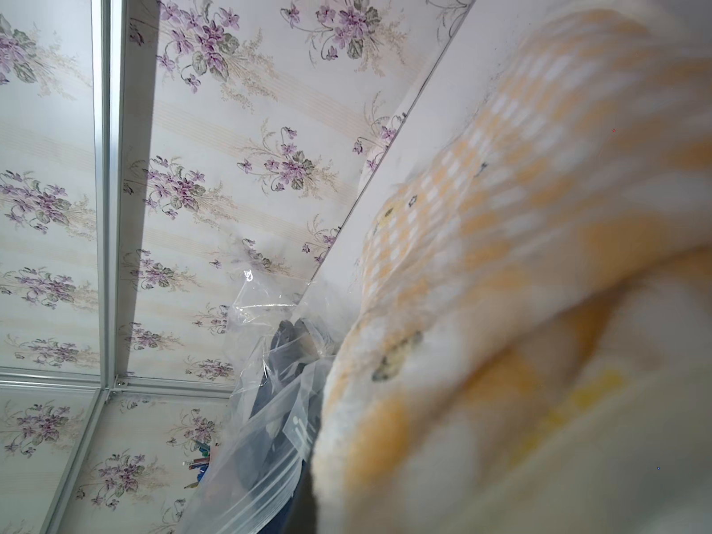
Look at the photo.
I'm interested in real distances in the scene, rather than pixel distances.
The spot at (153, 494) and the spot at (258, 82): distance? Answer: Approximately 92.9 cm.
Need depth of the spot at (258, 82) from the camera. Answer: 43.2 cm, roughly.
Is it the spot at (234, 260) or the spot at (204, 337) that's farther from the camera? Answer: The spot at (204, 337) is farther.
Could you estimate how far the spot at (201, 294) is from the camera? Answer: 68.4 cm from the camera.
